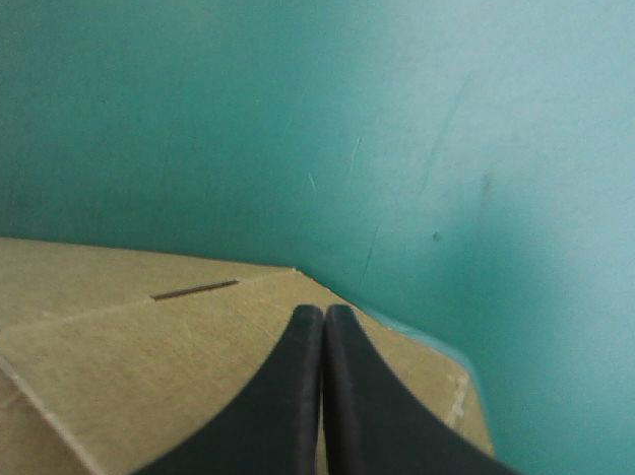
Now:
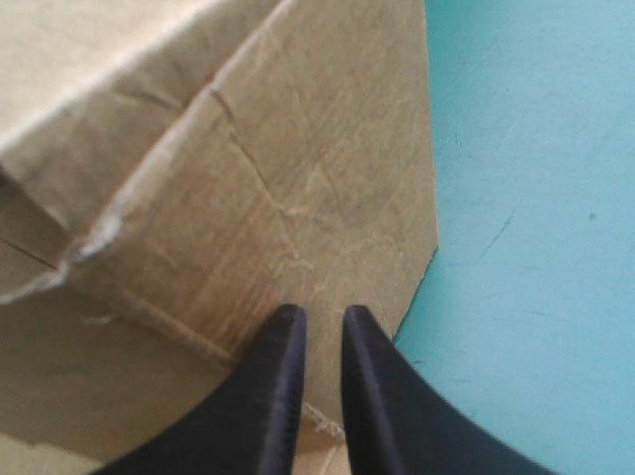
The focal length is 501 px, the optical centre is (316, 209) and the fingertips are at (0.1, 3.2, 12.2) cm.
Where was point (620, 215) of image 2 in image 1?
[457, 231]
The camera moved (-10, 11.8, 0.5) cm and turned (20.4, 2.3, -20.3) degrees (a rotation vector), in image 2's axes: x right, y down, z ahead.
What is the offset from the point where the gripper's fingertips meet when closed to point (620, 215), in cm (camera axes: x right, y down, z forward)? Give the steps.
Match in image 1: (457, 231)
Lens distortion: small
Without the rotation = (457, 231) rotated by (-20.4, -2.3, 20.3) degrees = (398, 466)
Disparity in y = 466 − 215 = 251 px
Pixels from centre = 466 − 209 = 257 px
Depth = (focal length × move down − pixels from centre × move ahead) / disparity = (501 × 11.8 − 257 × 0.5) / 251 = (5911.8 − 128.5) / 251 = 5783.3 / 251 = 23.0 cm
Right of the camera ≈ 13.8 cm
Down from the camera ≈ 0.3 cm
Offset = (right, down, depth) − fingertips = (13.8, 0.3, 23.0) − (0.1, 3.2, 12.2) = (13.7, -2.9, 10.8) cm
Between the fingers? no
